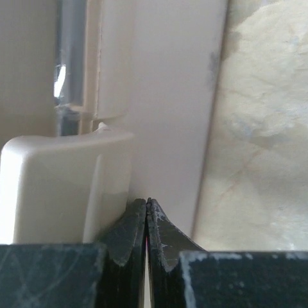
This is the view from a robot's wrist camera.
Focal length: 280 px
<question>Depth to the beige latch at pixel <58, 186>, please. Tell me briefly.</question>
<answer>Maybe 89 millimeters.</answer>
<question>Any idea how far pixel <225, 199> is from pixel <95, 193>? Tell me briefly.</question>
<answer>About 122 millimeters apart.</answer>
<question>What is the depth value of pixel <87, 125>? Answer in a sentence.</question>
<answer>I'd estimate 116 millimeters.</answer>
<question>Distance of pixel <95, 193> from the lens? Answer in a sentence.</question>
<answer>The depth is 103 millimeters.</answer>
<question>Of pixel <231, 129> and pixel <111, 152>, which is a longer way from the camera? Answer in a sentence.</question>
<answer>Pixel <231, 129> is further.</answer>
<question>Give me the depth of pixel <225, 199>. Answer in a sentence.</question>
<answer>I'd estimate 199 millimeters.</answer>
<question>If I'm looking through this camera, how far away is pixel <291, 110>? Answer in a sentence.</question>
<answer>It's roughly 160 millimeters from the lens.</answer>
